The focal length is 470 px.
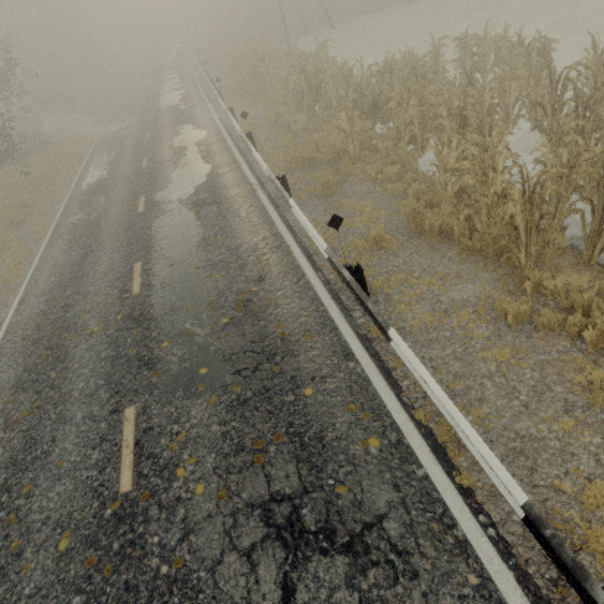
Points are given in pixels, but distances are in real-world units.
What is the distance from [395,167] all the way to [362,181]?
1.07 metres

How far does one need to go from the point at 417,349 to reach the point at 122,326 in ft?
18.7

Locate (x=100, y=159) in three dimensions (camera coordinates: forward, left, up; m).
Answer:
(22.26, 10.22, 7.25)

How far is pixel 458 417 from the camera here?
16.5 feet

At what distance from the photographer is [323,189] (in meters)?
11.9

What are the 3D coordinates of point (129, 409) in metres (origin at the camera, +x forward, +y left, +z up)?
(7.24, 2.73, -1.69)

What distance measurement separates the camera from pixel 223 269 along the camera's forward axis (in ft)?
32.9

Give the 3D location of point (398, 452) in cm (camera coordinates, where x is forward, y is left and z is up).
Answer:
(574, -107, -172)

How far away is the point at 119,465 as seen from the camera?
21.1 feet

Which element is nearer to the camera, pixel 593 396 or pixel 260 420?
pixel 593 396

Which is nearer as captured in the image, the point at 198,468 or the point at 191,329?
the point at 198,468

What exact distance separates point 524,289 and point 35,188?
23.2m

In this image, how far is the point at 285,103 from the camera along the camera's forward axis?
20.6 metres

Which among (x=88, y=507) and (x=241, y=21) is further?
(x=241, y=21)

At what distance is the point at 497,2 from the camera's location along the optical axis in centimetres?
2701

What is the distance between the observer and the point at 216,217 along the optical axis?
487 inches

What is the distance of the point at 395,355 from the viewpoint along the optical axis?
7137 millimetres

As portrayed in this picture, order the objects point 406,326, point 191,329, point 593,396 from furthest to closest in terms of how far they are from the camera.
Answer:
point 191,329 → point 406,326 → point 593,396

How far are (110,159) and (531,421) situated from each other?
839 inches

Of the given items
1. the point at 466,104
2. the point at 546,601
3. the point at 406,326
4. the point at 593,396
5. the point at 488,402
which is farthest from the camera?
the point at 466,104

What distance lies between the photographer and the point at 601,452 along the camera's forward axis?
17.8 feet
